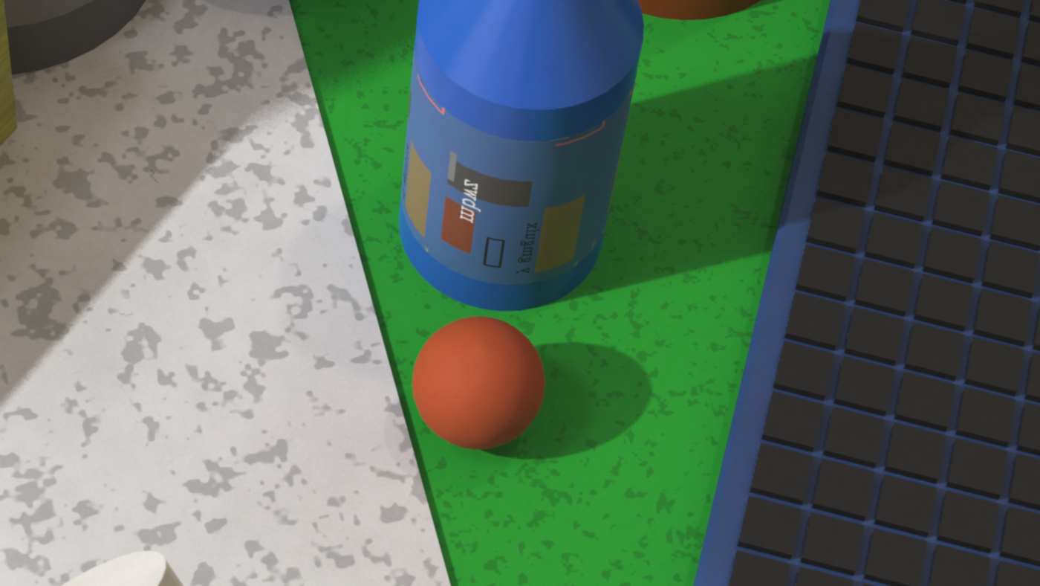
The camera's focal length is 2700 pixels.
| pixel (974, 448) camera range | 0.81 meters. |
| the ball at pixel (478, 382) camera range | 0.79 meters. |
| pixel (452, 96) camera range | 0.77 meters. |
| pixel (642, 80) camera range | 0.90 meters. |
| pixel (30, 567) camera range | 0.78 meters. |
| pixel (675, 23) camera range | 0.92 meters. |
